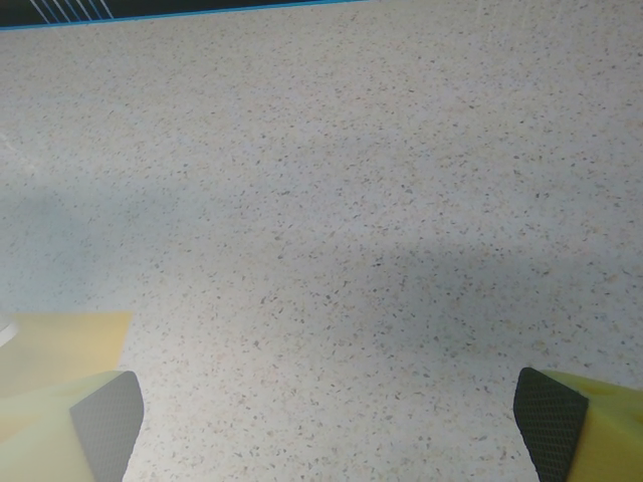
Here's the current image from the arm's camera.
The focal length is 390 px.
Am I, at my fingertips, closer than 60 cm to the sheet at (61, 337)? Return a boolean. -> true
